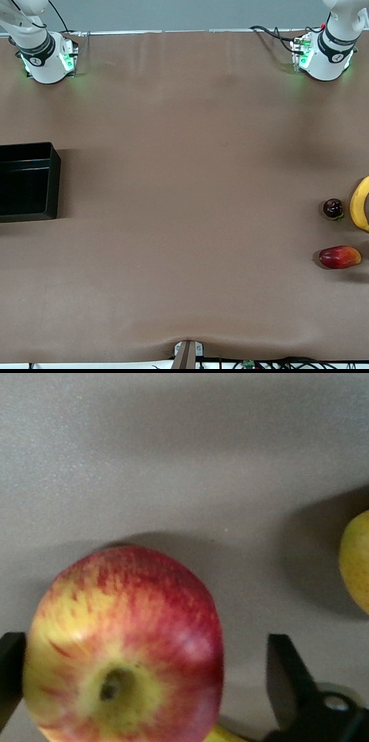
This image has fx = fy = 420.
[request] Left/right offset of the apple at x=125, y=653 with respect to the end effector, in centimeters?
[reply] Left 0.4 cm.
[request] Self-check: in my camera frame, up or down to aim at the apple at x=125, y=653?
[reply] Up.
